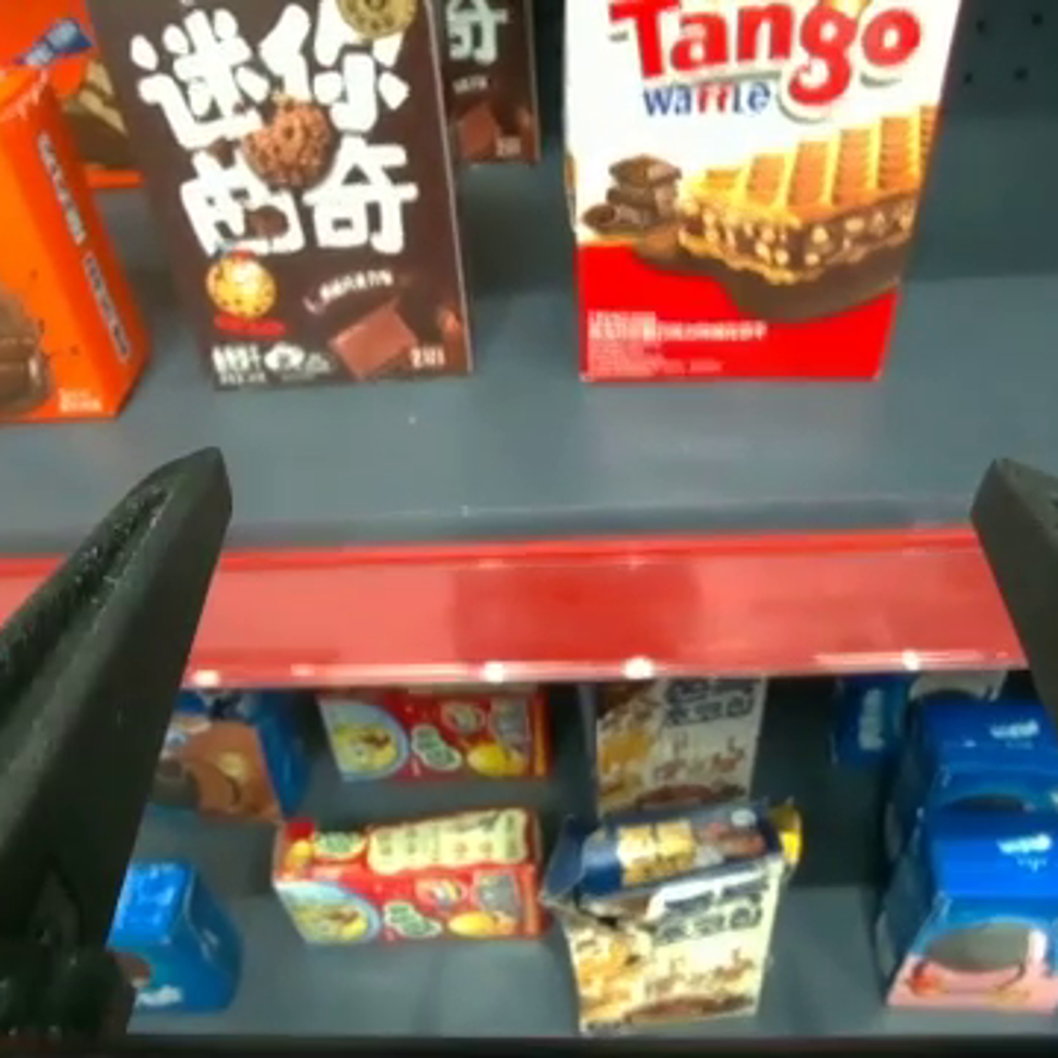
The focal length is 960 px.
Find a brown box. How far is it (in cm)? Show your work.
Location: (280, 89)
Edges: (152, 200), (450, 170)
Size in pixels = √((450 - 152)² + (200 - 170)²) = 300 px
Physical size ≈ 8.6 cm
Depth = focal length × physical size / size in pixels = 960 × 8.6 / 300 = 27.5 cm
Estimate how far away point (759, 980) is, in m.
0.51
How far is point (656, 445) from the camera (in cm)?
27.8
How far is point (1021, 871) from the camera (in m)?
0.46
